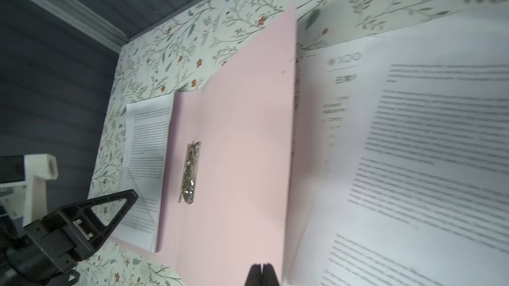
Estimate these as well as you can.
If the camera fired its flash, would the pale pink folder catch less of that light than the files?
no
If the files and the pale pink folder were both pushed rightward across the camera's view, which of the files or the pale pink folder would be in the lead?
the pale pink folder
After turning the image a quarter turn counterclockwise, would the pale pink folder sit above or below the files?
above
